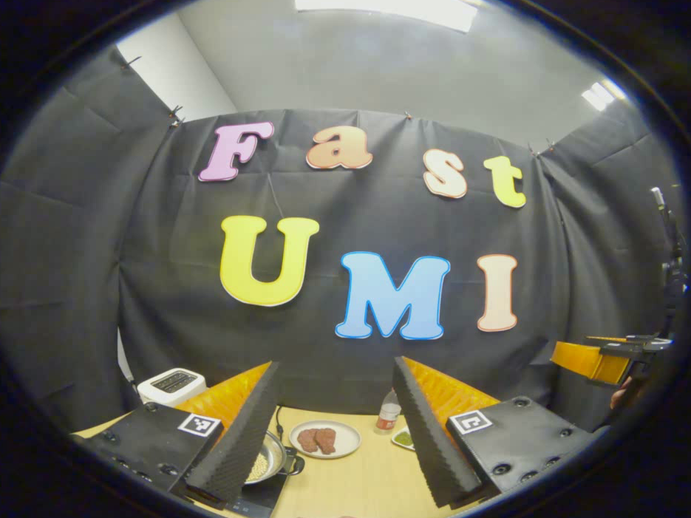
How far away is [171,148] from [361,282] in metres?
1.169

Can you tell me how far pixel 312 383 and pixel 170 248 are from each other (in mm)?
803

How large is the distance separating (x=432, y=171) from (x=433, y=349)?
0.741 meters

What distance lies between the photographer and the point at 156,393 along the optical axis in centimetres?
37.8

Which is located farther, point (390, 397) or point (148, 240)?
point (148, 240)

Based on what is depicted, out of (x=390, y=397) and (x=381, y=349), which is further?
(x=381, y=349)

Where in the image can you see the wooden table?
(362, 485)

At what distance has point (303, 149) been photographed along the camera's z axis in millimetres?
824

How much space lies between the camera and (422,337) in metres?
0.721

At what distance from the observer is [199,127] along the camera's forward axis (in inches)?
33.35

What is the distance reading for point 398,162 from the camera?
2.655ft

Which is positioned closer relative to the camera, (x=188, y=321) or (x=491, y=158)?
(x=188, y=321)

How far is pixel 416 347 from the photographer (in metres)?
0.725

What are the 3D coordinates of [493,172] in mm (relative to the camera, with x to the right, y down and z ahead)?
(653, -426, 822)

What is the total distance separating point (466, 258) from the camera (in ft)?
2.460

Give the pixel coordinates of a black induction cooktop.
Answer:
(253, 505)

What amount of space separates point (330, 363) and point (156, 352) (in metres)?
0.748

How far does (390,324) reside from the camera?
72.7 cm

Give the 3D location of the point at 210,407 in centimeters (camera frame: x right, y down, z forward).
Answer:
(-6.5, 8.4, 8.0)

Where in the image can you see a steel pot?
[268,457]
